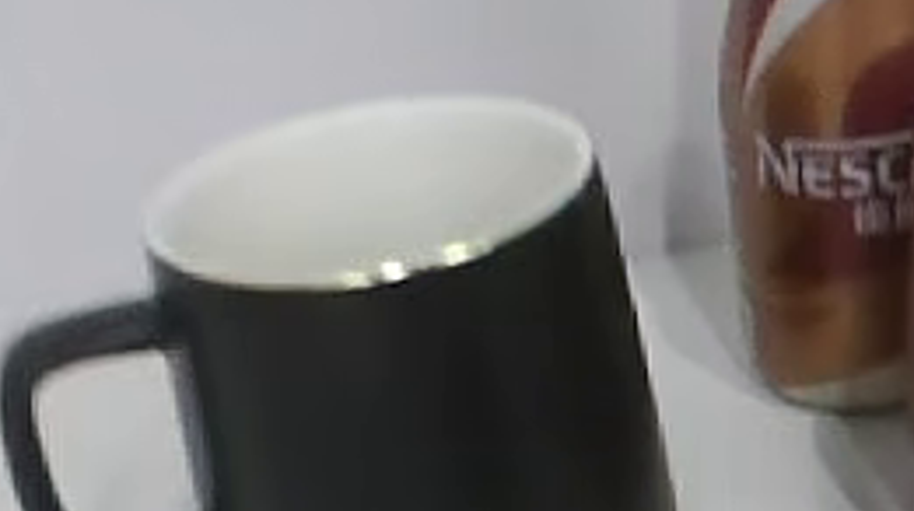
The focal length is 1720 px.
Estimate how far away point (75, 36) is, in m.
0.420
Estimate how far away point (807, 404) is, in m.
0.386
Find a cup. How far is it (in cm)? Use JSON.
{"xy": [393, 316], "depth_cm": 27.2}
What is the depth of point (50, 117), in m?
0.429
